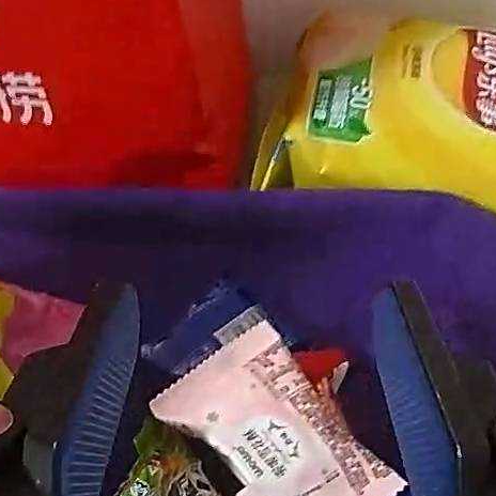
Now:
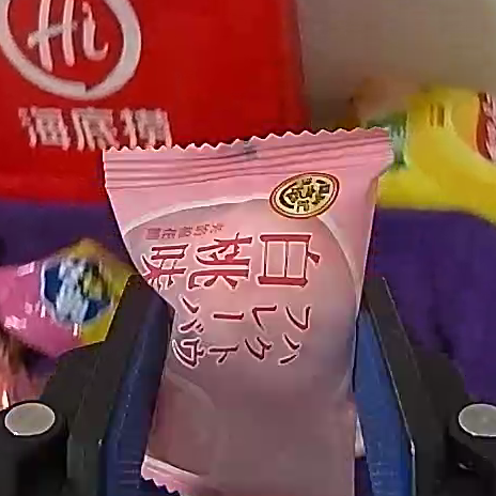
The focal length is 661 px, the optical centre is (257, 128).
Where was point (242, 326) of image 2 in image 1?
moved
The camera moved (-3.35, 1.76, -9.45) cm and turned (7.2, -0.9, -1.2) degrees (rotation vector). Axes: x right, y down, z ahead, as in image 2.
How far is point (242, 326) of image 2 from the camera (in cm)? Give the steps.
In image 1: it moved, so can't triangulate
Depth ≈ 10.4 cm
